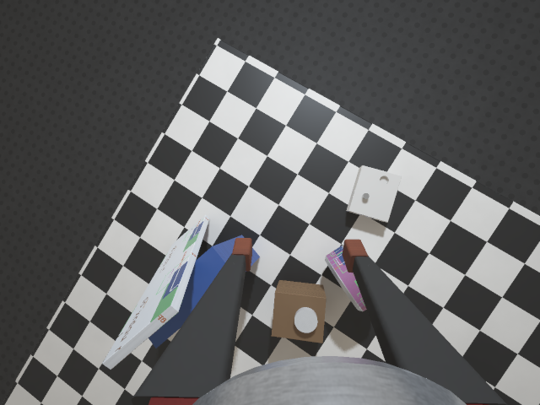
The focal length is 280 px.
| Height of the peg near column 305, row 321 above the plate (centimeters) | 1 |
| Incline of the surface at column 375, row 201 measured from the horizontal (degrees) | 0 |
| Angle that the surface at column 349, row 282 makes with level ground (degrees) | 11 |
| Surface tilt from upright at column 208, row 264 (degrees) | 90 |
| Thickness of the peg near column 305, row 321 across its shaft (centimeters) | 3 |
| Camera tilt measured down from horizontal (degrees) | 82 |
